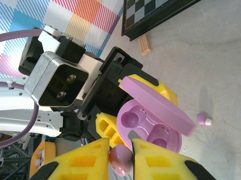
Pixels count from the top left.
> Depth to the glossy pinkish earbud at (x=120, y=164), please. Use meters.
0.08 m
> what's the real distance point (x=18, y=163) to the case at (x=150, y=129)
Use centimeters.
421 cm
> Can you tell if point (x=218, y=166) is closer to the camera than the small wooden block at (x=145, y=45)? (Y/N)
Y
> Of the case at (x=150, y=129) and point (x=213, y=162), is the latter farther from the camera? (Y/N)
Y
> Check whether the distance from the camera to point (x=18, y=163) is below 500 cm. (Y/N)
Y
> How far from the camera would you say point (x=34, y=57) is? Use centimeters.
18 cm
